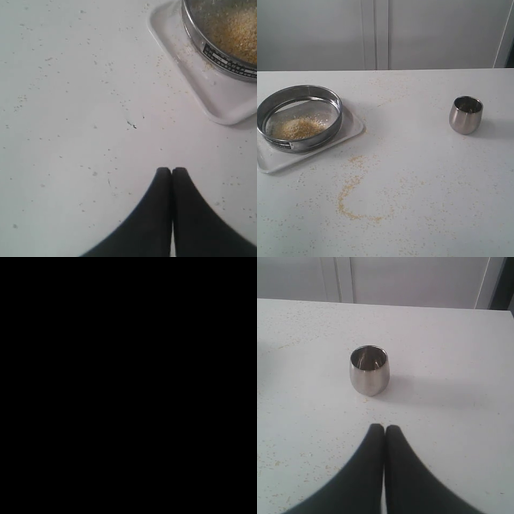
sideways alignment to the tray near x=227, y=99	right 0.073 m
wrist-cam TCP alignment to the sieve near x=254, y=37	right 0.105 m / up 0.049 m
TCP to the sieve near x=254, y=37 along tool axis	0.236 m
